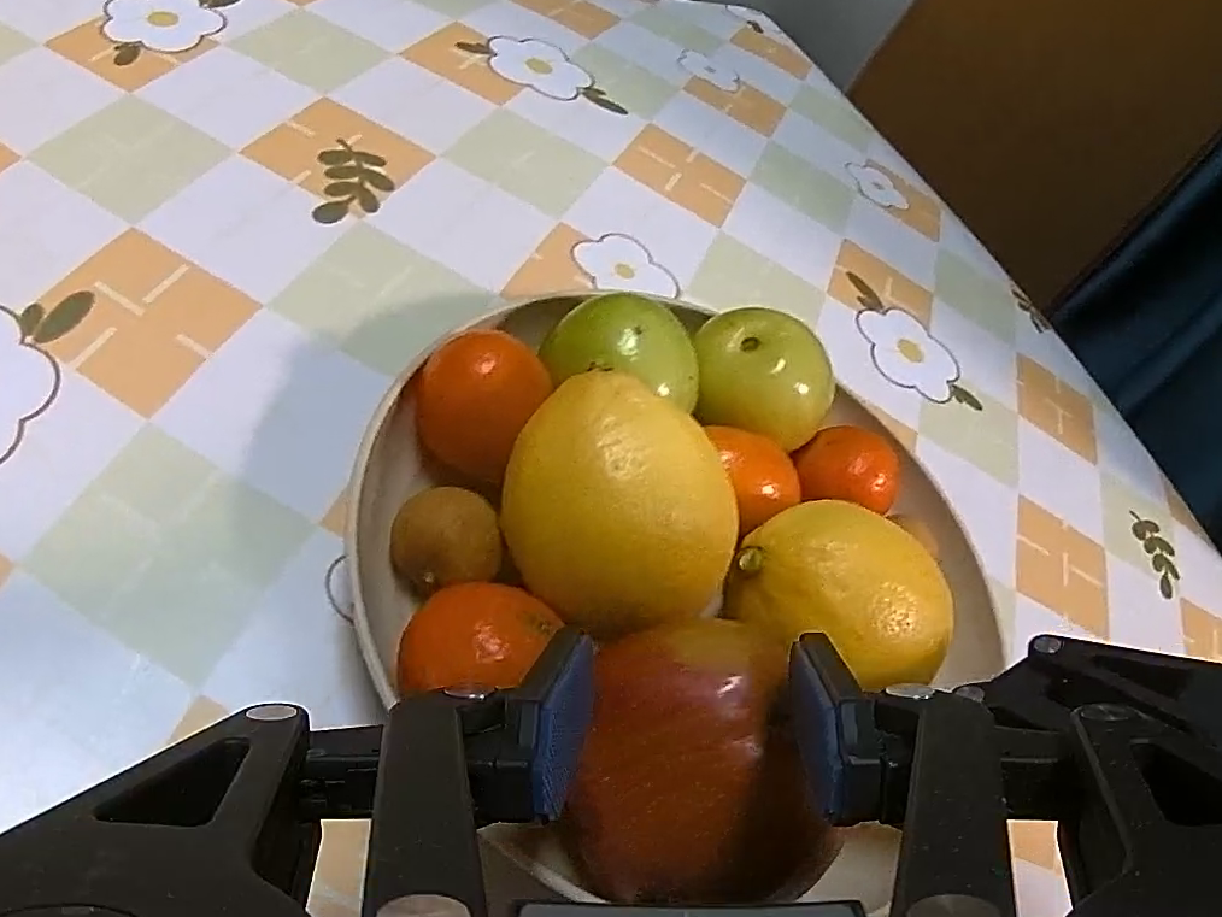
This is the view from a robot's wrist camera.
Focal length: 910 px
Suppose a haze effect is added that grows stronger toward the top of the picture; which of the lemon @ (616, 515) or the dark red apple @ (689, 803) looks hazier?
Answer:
The lemon.
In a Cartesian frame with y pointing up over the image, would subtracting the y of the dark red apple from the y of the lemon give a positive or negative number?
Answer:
Positive.
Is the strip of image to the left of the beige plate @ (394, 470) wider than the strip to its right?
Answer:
No.
